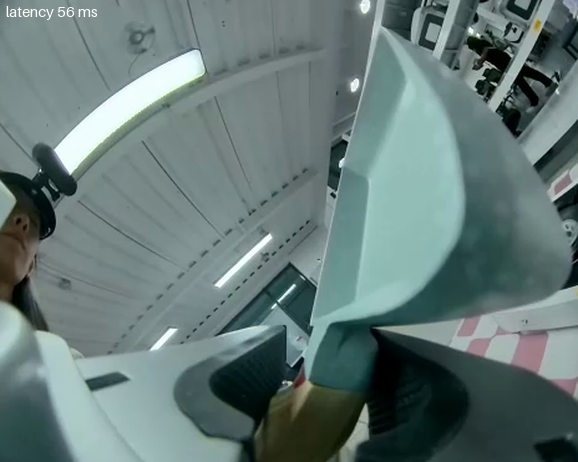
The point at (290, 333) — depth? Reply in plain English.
Measured from the camera, the point at (290, 333) is 13.1 feet away.

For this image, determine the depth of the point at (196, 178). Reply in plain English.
In camera coordinates, the point at (196, 178) has a depth of 6.3 feet.

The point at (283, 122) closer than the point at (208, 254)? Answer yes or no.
Yes

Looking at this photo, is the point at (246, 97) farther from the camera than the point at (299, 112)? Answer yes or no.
No

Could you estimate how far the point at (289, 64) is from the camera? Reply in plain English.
The distance from the camera to the point at (289, 64) is 5.1 feet.

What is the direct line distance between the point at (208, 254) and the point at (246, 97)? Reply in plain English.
The distance of the point at (208, 254) from the point at (246, 97) is about 6.9 feet.

